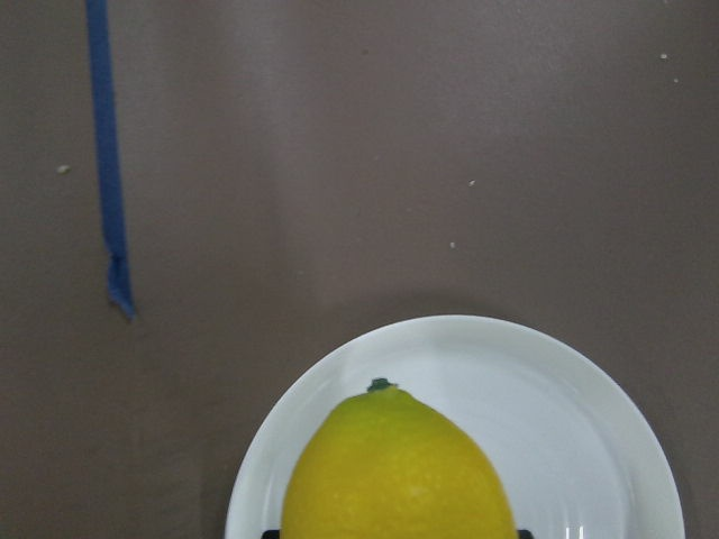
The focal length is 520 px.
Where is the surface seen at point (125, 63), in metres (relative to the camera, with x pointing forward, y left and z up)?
(0.235, 0.106, 0.094)

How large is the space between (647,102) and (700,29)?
50 mm

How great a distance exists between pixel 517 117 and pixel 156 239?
6.78 inches

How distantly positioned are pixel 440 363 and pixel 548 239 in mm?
76

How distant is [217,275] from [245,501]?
93 millimetres

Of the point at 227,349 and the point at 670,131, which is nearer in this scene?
the point at 227,349

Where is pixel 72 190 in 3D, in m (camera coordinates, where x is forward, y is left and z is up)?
(0.227, 0.125, 0.036)

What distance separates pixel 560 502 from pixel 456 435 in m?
0.076

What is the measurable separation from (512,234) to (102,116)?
190 millimetres

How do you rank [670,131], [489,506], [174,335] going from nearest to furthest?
[489,506] → [174,335] → [670,131]

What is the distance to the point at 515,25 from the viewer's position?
0.249m

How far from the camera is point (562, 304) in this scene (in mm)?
235

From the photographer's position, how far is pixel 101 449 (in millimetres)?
216

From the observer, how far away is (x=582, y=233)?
9.41 inches

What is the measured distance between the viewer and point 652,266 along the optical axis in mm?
239

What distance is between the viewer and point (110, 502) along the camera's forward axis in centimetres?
21.4

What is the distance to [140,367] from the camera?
0.221 meters

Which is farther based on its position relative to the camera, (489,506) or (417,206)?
(417,206)

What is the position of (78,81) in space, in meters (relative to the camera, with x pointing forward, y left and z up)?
(0.232, 0.126, 0.085)

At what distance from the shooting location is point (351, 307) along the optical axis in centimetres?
22.9

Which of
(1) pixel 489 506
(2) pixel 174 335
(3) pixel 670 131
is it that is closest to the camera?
(1) pixel 489 506

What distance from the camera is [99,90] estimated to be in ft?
0.762

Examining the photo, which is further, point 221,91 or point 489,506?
point 221,91
